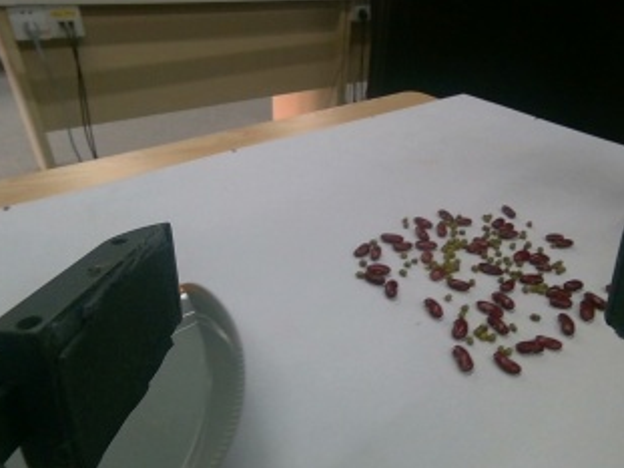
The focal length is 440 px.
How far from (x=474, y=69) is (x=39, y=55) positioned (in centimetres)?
120.4

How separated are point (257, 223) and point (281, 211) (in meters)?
0.026

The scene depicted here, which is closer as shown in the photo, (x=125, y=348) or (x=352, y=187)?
(x=125, y=348)

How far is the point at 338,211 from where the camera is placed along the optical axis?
1.189 ft

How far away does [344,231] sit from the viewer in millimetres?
337

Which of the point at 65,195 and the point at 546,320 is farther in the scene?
the point at 65,195

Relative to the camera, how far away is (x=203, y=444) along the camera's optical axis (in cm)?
19.0

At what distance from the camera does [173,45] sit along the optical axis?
1432mm

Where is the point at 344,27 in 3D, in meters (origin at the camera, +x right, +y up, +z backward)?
(0.131, 0.822, -1.715)

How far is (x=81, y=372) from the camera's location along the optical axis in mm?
63

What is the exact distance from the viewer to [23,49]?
126.1cm

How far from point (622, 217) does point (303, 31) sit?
1519 millimetres

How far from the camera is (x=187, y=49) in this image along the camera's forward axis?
4.787ft

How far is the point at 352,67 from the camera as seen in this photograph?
5.929ft

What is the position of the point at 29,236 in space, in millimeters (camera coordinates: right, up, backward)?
(-201, -1, -327)

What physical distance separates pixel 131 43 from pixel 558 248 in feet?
4.645

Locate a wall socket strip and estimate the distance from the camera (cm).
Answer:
[47,21], 125.4 cm

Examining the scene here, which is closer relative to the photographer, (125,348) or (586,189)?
(125,348)
